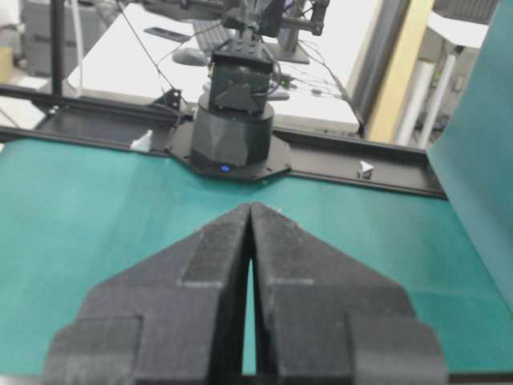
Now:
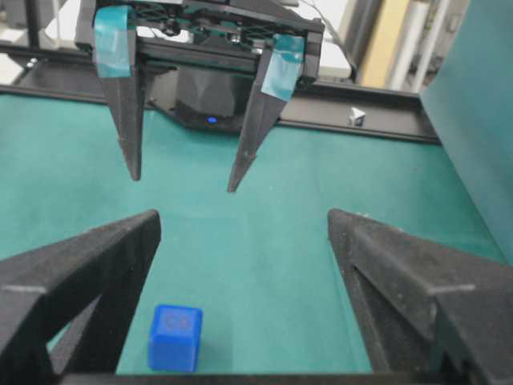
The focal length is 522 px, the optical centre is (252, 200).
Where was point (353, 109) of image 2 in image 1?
[361, 163]
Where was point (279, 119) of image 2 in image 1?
[290, 169]
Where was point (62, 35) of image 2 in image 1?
[84, 84]
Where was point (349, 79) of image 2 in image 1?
[357, 134]
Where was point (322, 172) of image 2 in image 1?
[331, 223]
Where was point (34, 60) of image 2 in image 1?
[56, 107]
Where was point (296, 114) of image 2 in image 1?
[307, 166]
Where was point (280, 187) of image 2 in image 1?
hidden
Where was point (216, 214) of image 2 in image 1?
hidden
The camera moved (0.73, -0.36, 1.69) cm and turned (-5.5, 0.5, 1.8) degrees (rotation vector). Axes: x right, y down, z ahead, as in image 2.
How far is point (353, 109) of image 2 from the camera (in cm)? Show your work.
Match in image 1: (361, 163)
Lens distortion: small
Corrected for the turn = (361, 163) rotated by (5.5, -0.5, -1.8) degrees = (355, 109)
Shift in x = 355 - 353 = 2 px, too small to triangulate
Estimated depth: about 81.0 cm
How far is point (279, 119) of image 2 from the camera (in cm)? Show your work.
Match in image 1: (290, 169)
Lens distortion: small
Corrected for the turn = (290, 169) rotated by (5.5, -0.5, -1.8) degrees = (284, 117)
Shift in x = 284 - 279 = 5 px, too small to triangulate
Estimated depth: about 76.6 cm
